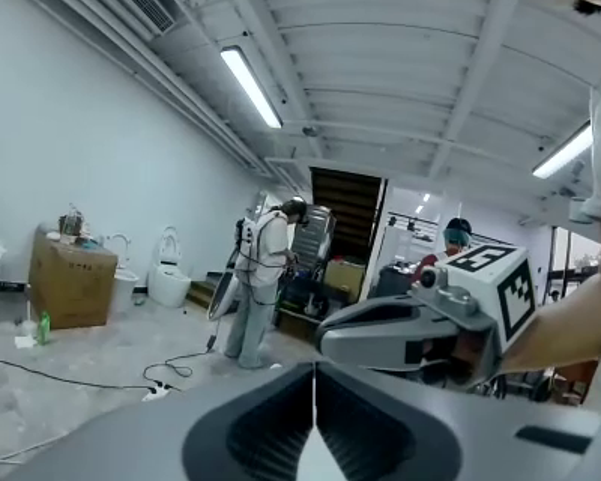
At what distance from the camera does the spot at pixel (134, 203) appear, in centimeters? 232.3
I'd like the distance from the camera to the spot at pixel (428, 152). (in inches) 103.7
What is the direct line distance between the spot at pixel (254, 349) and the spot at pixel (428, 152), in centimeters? 304.8
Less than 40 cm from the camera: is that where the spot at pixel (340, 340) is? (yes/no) Yes.
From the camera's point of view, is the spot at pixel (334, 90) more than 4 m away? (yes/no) No.
